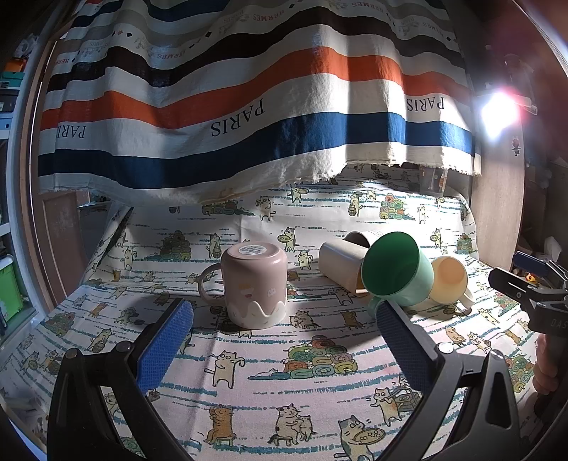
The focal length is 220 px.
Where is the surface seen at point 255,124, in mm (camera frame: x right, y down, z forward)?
(-47, -196, 342)

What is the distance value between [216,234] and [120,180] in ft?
0.78

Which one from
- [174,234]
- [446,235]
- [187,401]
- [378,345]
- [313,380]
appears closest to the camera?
[187,401]

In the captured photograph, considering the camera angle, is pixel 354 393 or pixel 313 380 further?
pixel 313 380

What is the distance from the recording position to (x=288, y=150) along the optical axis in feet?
1.07

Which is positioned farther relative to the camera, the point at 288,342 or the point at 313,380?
the point at 288,342

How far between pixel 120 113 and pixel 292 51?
351mm

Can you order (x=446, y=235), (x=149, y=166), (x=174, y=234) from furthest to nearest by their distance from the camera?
(x=446, y=235), (x=174, y=234), (x=149, y=166)

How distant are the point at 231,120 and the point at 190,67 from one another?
181 mm

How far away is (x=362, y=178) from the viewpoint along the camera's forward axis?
55.8cm

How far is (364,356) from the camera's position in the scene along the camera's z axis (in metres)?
0.20

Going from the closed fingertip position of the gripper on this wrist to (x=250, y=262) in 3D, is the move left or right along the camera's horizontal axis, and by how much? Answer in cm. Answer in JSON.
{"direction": "left", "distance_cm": 3.5}

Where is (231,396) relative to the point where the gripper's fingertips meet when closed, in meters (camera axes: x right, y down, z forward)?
(-0.046, 0.110, 0.024)

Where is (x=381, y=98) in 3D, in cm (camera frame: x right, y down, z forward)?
(19.9, -28.2, 34.3)

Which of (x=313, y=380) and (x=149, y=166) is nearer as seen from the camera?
(x=313, y=380)

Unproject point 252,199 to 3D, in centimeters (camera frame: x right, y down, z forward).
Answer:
(-6.2, -7.8, 44.4)

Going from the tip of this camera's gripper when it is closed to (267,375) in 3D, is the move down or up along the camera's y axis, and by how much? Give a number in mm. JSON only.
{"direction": "down", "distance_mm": 101}

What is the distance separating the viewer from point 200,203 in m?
0.36

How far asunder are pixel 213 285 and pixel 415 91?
65.8cm

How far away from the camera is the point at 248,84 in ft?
1.17

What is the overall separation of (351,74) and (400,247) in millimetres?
362

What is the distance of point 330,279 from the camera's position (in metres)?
0.38

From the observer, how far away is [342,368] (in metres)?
0.19

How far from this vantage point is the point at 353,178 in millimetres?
555

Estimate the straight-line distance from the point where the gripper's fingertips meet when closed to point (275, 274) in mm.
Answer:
113

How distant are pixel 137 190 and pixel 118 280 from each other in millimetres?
205

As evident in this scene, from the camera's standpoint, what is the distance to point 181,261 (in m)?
0.42
